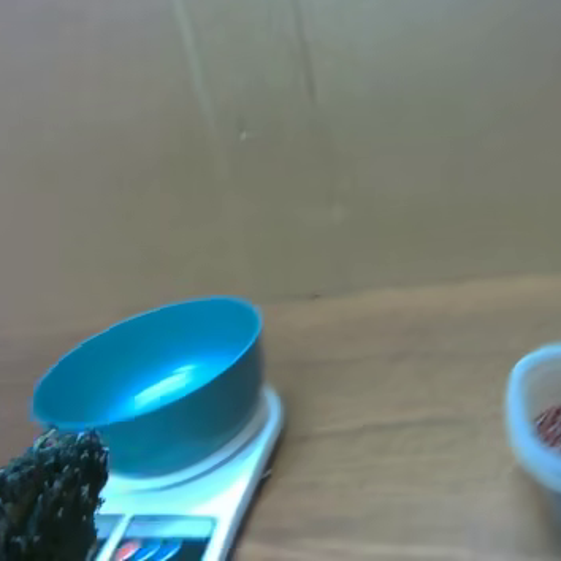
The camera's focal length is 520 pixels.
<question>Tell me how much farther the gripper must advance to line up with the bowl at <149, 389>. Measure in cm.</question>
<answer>approx. 29.0 cm</answer>
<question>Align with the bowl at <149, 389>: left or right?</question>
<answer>left</answer>
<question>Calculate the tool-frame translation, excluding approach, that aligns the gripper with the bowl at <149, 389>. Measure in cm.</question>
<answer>18.3 cm to the left; 20.5 cm down</answer>
